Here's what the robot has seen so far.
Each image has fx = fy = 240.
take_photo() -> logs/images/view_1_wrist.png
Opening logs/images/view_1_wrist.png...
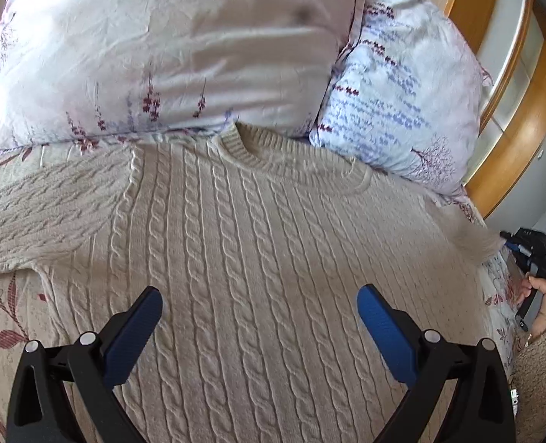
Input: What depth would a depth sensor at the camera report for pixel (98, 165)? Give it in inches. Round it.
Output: 7
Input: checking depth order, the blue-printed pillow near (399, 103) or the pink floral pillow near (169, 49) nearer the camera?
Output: pink floral pillow
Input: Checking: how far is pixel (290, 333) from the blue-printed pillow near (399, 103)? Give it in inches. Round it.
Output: 13
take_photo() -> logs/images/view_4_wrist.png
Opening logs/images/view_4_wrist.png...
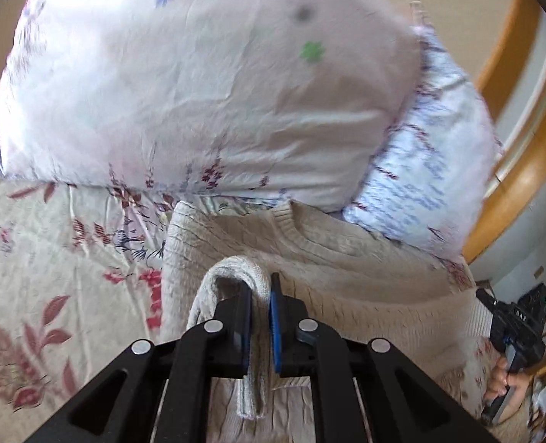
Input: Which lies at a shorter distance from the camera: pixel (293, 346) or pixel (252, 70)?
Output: pixel (293, 346)
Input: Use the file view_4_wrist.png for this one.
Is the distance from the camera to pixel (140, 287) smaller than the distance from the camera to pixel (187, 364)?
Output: Nope.
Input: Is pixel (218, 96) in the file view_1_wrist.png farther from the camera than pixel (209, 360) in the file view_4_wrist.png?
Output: Yep.
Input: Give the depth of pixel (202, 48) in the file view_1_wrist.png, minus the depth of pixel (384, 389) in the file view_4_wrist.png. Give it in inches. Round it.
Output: 5
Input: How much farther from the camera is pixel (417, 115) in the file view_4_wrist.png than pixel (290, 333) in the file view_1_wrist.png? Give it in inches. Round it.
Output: 5
